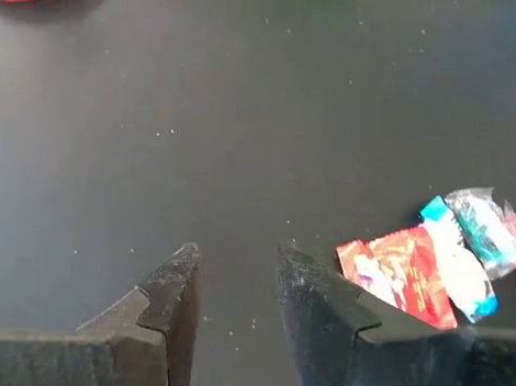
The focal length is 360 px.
The blue-and-white candy has a width of 2.6 centimeters.
The range from the camera to the red candy packet is 26.7 centimeters.
End to end, the blue-and-white candy spans about 8.7 centimeters.
